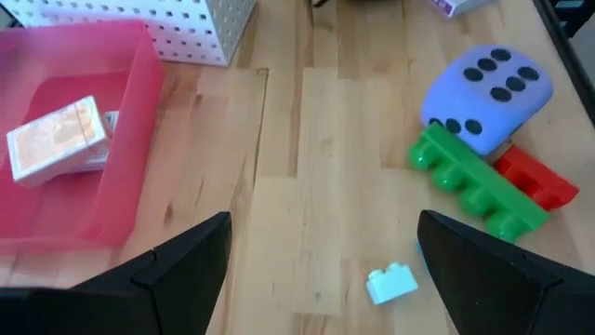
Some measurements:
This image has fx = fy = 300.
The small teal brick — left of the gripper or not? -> no
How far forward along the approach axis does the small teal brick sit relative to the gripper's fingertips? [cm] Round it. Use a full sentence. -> In the gripper's forward direction, the gap from the tips to the small teal brick measures 9 centimetres.
